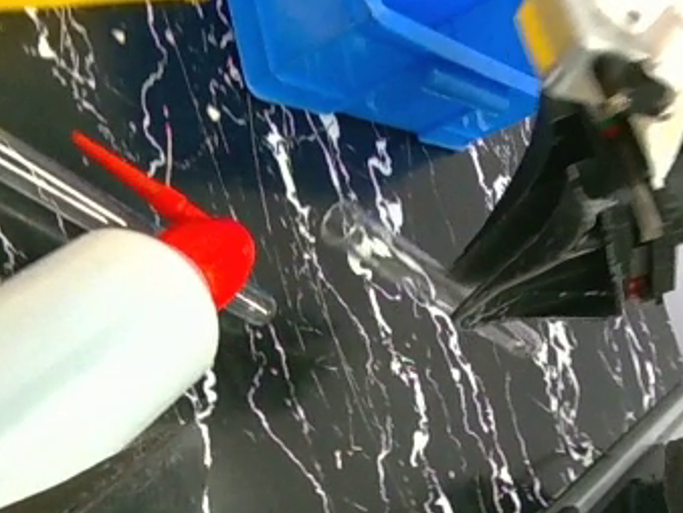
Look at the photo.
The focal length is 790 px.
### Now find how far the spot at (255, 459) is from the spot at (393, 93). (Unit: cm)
19.9 cm

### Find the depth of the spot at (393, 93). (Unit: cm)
41.5 cm

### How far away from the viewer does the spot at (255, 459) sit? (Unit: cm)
32.4 cm

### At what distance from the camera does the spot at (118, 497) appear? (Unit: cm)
10.9 cm

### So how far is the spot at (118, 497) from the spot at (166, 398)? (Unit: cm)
14.9 cm

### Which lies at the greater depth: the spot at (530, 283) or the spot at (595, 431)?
the spot at (595, 431)

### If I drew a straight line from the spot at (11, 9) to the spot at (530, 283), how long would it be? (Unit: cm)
23.0 cm

